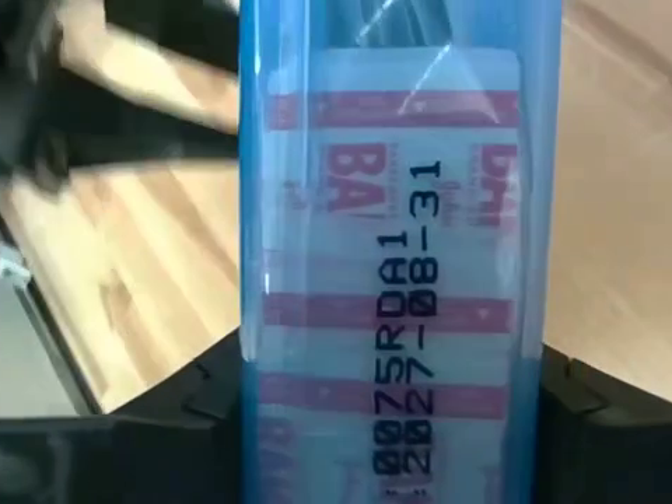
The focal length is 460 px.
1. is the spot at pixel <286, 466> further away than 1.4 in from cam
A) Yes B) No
A
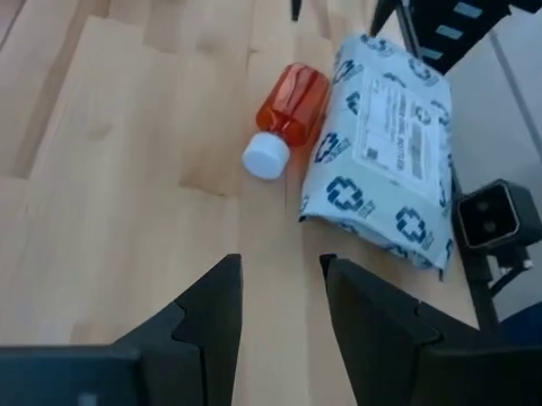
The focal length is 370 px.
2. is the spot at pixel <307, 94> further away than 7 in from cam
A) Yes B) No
A
